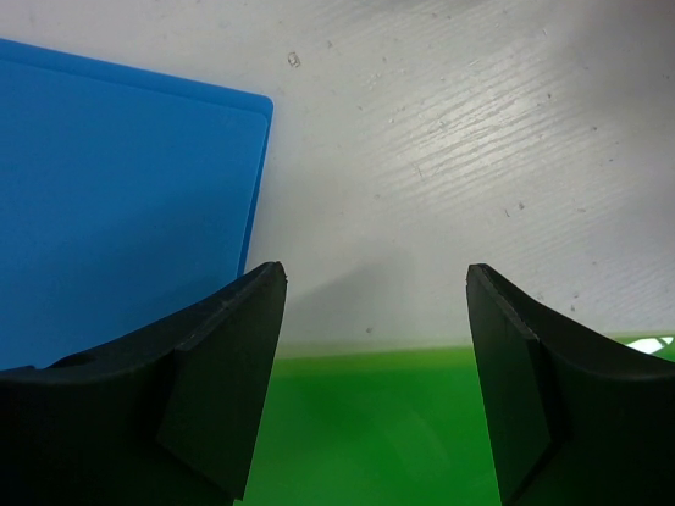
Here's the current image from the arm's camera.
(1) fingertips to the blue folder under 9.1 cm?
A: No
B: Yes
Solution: A
